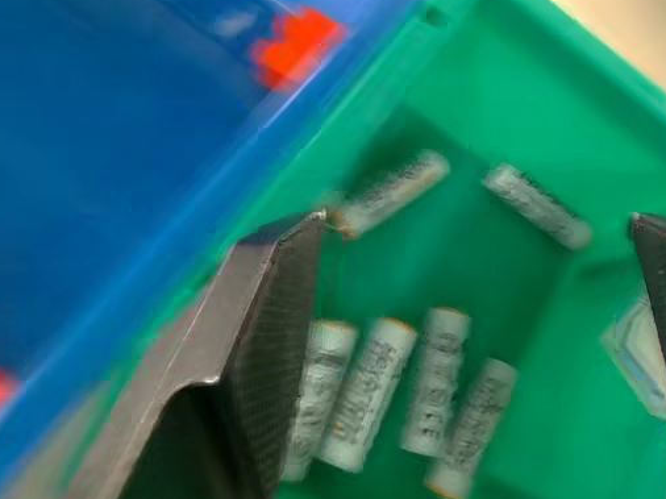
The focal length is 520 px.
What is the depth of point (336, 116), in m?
0.131
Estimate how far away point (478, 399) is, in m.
0.193
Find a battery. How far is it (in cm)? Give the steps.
Position in the image: (366, 395)
Edges: (335, 466), (398, 320)
Apparent size = √((398 − 335)² + (466 − 320)²) = 159 px
Physical size ≈ 5.3 cm
Depth = focal length × physical size / apparent size = 520 × 5.3 / 159 = 17.3 cm
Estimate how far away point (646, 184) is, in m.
0.188
